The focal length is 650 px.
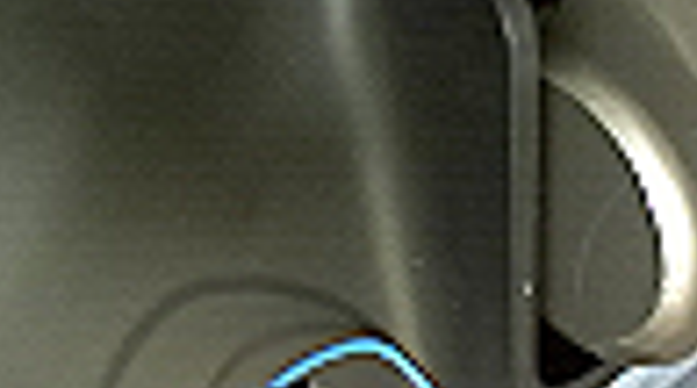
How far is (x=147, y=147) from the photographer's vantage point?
0.178 metres

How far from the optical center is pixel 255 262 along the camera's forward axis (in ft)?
0.675

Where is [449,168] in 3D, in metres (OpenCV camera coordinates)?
(0.032, -0.008, 0.205)

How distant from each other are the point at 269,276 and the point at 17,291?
7.0 centimetres

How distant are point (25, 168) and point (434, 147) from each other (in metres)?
0.114

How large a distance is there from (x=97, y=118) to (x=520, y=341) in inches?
6.21

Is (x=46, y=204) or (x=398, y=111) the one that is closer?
(x=46, y=204)

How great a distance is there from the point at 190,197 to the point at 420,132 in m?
0.072

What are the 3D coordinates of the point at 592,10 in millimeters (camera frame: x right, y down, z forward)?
(67, -50, 169)

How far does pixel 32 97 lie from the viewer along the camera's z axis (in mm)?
160

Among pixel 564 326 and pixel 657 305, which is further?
pixel 564 326

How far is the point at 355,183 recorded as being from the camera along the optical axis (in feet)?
0.700

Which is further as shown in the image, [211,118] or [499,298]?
[499,298]

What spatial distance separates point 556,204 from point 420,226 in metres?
0.047

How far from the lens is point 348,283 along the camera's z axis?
0.226 m

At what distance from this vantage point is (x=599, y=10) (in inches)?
6.61

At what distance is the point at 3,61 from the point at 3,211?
1.46 inches

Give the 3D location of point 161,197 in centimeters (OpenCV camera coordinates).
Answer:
(-5.2, 0.1, 18.4)

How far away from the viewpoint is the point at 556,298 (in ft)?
0.733

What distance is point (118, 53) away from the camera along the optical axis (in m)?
0.167

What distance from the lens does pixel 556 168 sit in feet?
0.638
